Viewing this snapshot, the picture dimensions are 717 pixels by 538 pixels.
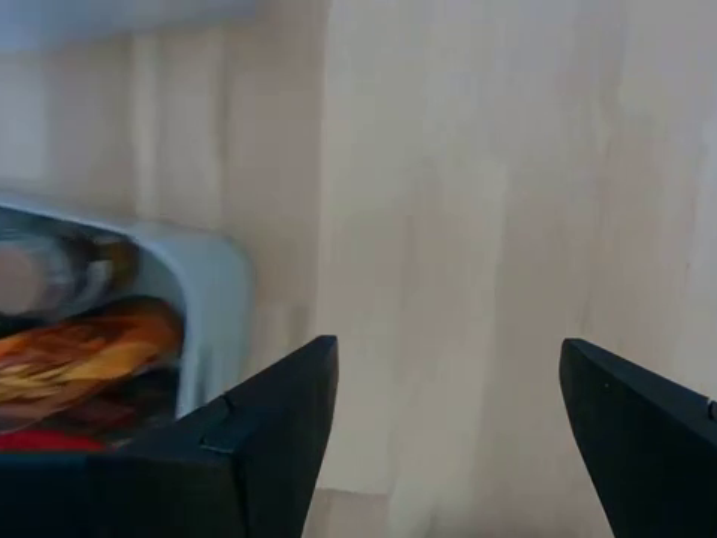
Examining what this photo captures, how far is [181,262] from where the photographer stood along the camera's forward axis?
18.5 cm

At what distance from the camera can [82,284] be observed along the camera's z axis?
222 millimetres

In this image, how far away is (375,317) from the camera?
0.253m

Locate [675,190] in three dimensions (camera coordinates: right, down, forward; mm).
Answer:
(156, -39, 223)

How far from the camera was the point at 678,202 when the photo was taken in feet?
0.734

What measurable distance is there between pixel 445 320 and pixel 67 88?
222mm

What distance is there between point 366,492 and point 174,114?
22.4cm

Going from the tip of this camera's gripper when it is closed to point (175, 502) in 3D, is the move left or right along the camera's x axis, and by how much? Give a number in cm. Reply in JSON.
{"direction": "left", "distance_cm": 3.8}

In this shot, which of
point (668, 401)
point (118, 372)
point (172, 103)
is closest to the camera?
point (668, 401)

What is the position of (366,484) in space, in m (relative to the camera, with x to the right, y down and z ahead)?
(0.005, 0.121, 0.268)

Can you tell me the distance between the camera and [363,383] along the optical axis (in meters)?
0.259

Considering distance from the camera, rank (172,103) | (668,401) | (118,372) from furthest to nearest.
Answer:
(172,103) → (118,372) → (668,401)

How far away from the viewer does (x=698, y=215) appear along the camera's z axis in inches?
8.79

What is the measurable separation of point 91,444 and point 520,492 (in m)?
0.210

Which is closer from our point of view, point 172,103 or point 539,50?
point 539,50

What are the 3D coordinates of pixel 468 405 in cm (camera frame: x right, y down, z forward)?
(5.9, 7.3, 25.4)

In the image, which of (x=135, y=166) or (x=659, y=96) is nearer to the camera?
(x=659, y=96)

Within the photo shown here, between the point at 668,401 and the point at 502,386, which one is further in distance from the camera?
the point at 502,386

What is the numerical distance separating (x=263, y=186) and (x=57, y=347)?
0.369ft

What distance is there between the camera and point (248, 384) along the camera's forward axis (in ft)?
0.267

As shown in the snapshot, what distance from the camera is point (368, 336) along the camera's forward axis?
0.255m

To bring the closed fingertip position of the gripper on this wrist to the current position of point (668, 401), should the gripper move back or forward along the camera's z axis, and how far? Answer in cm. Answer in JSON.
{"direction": "back", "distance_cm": 3.8}

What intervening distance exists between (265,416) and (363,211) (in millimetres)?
183

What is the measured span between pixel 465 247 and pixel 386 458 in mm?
124

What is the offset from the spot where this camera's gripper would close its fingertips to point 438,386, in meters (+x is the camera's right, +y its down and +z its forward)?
(0.023, 0.042, 0.146)

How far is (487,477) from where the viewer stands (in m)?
0.259

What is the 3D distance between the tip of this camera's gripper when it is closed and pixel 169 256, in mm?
115
